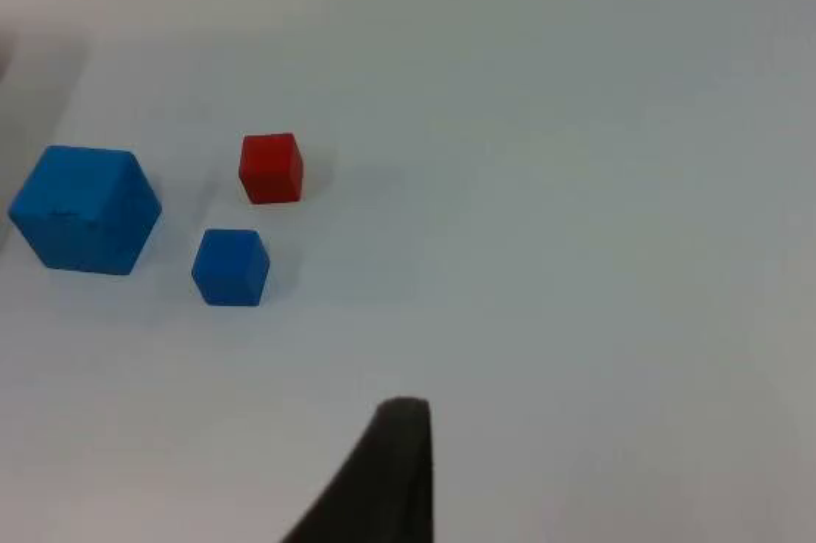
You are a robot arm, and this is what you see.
**Question:** Does the red block at pixel (270, 167) measure less than 2 centimetres from side to side?
**Answer:** No

**Question:** Looking at this photo, what's the depth of the red block at pixel (270, 167), in centimeters?
**Answer:** 50.6

